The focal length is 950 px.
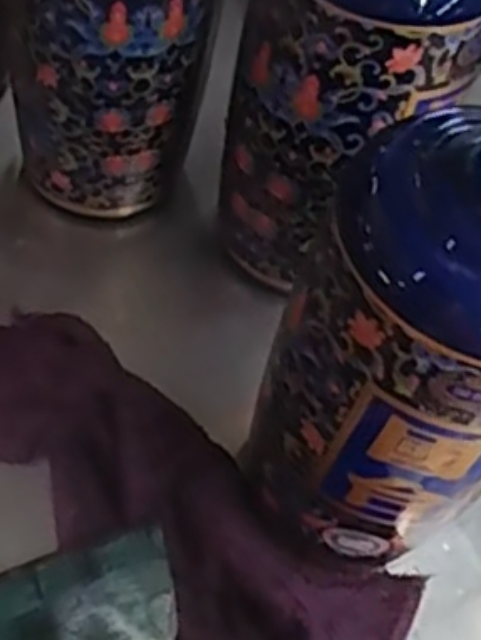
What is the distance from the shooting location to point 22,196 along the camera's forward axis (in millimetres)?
418

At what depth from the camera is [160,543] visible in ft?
1.095

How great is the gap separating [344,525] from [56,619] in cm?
10.0

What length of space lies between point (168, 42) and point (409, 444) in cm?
17.2

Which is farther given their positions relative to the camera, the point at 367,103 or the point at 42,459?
the point at 42,459

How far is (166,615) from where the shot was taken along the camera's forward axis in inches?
12.54

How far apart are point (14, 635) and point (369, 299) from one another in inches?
6.66

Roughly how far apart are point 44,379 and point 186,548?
8.7 cm

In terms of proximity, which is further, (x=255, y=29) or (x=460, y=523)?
(x=460, y=523)

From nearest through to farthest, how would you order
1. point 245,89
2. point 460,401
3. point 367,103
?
point 460,401
point 367,103
point 245,89

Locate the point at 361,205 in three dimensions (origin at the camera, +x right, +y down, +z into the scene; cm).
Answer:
(3.1, -3.0, 24.9)

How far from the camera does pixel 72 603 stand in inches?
12.53

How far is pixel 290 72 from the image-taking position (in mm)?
319

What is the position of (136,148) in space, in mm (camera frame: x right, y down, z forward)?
(-42, -70, 381)

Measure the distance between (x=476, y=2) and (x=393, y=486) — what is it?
155 millimetres

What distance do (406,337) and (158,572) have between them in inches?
5.62

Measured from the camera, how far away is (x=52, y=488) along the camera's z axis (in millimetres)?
350

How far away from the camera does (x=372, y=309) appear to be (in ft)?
0.777

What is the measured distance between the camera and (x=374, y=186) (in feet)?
0.815

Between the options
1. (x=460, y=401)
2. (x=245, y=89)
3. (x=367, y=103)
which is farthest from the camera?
(x=245, y=89)

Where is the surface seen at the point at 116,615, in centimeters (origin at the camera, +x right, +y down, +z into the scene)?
(-4.1, 9.8, 31.7)

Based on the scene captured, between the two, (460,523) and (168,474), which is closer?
(168,474)

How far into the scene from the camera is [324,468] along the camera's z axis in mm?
290
